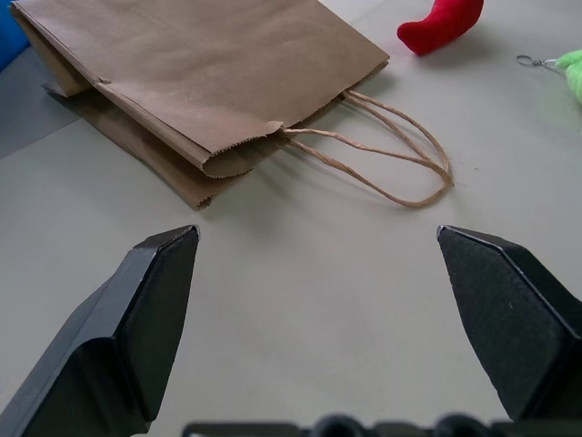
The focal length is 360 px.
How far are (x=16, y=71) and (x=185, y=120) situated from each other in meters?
0.148

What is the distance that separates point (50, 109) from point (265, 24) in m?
0.159

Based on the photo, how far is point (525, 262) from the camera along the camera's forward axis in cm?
7.2

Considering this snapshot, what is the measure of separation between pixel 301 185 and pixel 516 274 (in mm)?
139

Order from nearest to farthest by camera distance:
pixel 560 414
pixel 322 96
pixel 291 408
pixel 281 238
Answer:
pixel 560 414
pixel 291 408
pixel 281 238
pixel 322 96

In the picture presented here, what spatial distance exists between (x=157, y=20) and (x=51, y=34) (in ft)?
0.209

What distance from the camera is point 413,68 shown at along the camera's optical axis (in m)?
0.286

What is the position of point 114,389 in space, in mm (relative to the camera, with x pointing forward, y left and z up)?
(63, 32, -31)

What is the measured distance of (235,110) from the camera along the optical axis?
0.212 meters

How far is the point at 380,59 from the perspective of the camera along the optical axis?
27.6 centimetres

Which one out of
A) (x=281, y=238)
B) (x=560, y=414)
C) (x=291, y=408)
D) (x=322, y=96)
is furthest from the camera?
(x=322, y=96)

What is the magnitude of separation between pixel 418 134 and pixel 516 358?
19.0 cm

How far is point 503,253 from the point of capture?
76mm

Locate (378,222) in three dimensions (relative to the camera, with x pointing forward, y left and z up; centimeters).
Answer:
(18.9, -4.7, -0.2)

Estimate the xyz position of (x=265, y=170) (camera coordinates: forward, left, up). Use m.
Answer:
(0.205, 0.014, 0.028)

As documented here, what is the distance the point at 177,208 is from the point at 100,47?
0.355ft

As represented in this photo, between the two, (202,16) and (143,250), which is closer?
(143,250)

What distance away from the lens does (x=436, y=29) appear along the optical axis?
289 millimetres

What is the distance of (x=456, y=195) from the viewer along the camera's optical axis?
0.205 m

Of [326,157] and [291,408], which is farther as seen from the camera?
[326,157]

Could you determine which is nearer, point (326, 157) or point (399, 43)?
point (326, 157)

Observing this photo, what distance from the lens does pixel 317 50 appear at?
10.22 inches

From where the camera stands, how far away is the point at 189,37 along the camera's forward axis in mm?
231
